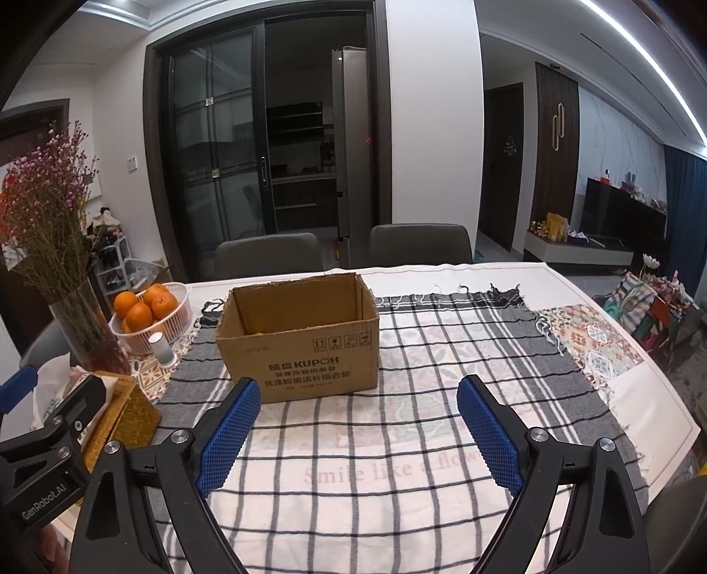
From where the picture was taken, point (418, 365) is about 0.5 m away.
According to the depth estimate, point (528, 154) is 2.2 m from the camera.
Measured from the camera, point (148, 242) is 1.5 m away.
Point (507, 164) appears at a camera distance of 2.6 m.
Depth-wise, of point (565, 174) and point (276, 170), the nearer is point (565, 174).
